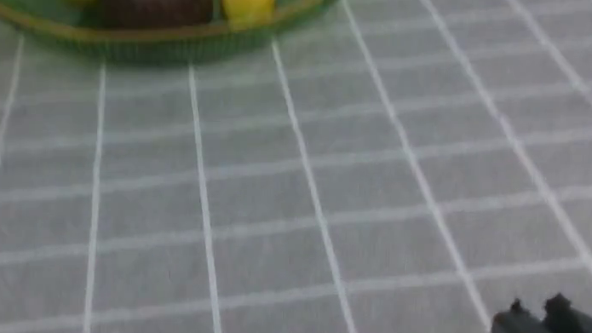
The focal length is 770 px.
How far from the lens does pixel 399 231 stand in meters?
0.322

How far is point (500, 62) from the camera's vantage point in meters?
0.423

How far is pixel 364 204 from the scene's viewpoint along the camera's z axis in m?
0.335

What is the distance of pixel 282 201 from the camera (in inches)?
13.30

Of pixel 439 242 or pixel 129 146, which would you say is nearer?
pixel 439 242

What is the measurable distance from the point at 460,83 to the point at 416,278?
0.143 metres

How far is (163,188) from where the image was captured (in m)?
0.346

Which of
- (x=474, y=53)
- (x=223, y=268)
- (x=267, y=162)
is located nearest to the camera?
(x=223, y=268)

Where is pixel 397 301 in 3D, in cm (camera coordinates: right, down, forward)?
(3.8, 5.0, 29.2)

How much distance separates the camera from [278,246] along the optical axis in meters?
0.315

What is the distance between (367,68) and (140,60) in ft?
0.410

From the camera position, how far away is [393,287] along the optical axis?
0.976ft

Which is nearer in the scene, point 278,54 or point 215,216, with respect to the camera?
point 215,216

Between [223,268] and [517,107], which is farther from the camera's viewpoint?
[517,107]

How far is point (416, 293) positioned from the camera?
0.967 ft

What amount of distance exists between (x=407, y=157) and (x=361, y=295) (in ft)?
0.291

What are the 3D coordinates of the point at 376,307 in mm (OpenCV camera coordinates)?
(30, 52, 290)

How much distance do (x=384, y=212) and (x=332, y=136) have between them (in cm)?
5.9

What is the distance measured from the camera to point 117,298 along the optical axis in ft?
0.965

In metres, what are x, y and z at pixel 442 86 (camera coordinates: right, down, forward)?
(0.075, -0.041, 0.407)

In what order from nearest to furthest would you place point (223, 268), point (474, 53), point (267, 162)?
point (223, 268) < point (267, 162) < point (474, 53)

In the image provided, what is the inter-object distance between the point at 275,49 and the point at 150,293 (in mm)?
190

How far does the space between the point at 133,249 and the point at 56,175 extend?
0.220ft
